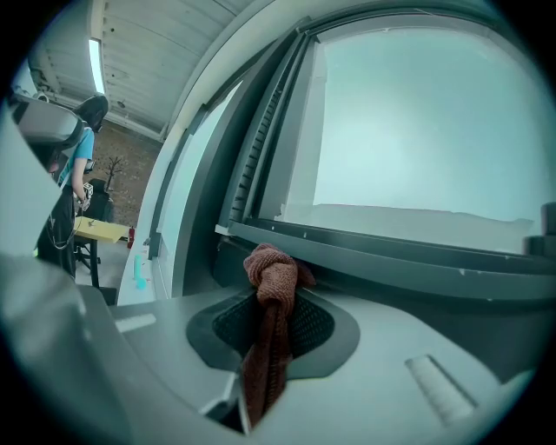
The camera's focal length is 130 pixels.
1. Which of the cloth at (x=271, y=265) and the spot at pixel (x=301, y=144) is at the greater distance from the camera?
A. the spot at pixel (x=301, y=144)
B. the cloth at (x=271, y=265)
A. the spot at pixel (x=301, y=144)
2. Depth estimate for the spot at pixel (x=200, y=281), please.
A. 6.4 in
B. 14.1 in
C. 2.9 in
A. 6.4 in
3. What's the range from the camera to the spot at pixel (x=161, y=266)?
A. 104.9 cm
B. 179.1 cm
A. 104.9 cm
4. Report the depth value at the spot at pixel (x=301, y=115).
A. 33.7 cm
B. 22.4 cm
B. 22.4 cm
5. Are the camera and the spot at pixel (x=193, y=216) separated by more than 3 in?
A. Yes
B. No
A. Yes
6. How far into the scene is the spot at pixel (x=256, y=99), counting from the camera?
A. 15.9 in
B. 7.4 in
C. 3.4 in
B. 7.4 in
